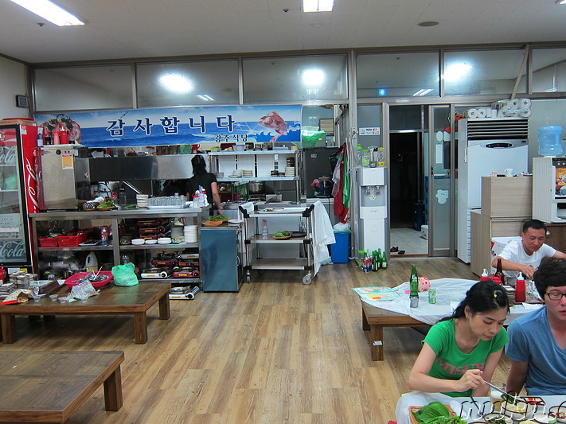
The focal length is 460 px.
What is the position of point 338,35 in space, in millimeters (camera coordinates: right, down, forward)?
(764, -2423, 6360)

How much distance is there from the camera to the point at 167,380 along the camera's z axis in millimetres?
3414

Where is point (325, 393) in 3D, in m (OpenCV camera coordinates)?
(0.29, 1.24, 3.17)

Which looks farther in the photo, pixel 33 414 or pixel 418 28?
pixel 418 28

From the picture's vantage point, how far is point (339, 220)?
7.48 metres

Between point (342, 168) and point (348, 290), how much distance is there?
2.30m

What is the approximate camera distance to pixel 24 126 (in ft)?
19.1

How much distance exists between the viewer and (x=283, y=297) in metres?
5.51

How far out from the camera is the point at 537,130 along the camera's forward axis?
712 cm

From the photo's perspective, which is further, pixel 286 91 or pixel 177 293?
pixel 286 91

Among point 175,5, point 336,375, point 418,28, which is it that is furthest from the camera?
point 418,28

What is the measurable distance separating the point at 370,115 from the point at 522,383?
6.11m

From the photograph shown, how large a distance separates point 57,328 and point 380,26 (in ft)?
17.0

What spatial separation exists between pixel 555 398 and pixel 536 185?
4443mm

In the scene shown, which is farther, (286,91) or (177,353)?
(286,91)

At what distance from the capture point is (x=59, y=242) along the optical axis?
6.00 m

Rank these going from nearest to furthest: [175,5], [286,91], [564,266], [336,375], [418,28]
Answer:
[564,266] < [336,375] < [175,5] < [418,28] < [286,91]

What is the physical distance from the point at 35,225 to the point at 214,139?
279cm

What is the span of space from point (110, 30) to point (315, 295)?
417cm

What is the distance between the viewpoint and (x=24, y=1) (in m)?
4.78

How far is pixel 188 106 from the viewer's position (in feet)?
23.8

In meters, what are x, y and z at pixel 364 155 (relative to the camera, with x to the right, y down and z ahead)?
(1.24, -0.86, 7.07)

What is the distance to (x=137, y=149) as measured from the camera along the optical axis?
7.42 metres
